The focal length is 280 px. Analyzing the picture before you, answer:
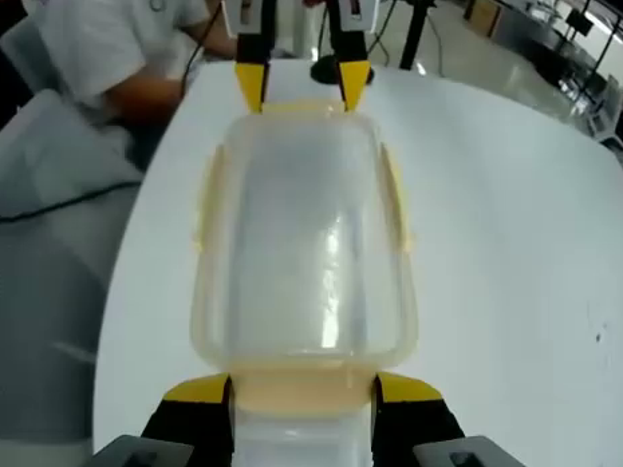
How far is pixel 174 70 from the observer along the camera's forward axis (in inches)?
20.91

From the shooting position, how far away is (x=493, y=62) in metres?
2.450

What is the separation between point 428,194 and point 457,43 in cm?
361.9

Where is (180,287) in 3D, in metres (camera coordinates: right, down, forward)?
(-0.118, 0.048, 0.233)

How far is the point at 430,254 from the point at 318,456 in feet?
0.689

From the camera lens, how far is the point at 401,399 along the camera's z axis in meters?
0.083

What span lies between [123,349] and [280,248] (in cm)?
17.5

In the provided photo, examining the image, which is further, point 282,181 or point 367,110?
point 367,110

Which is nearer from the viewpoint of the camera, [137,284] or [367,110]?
[137,284]

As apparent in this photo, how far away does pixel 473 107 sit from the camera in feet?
1.367

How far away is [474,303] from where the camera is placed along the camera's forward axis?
0.785 ft

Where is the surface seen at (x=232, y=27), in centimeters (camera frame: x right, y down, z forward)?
(-5.2, -14.2, 15.1)

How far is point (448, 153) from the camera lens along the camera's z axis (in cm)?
34.0

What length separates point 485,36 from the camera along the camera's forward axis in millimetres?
2995

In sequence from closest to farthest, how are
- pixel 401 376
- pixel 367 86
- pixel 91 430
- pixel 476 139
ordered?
pixel 401 376 → pixel 91 430 → pixel 476 139 → pixel 367 86

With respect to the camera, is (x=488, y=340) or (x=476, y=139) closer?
(x=488, y=340)

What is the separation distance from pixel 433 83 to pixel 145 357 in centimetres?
59.0

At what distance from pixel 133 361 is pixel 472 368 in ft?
1.000

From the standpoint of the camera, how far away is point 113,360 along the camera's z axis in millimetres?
192

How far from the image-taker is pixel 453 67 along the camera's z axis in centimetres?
211.2

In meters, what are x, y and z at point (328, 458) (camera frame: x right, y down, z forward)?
(0.016, 0.175, 0.169)

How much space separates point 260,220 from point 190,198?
4.82 inches

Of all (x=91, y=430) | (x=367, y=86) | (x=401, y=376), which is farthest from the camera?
(x=367, y=86)
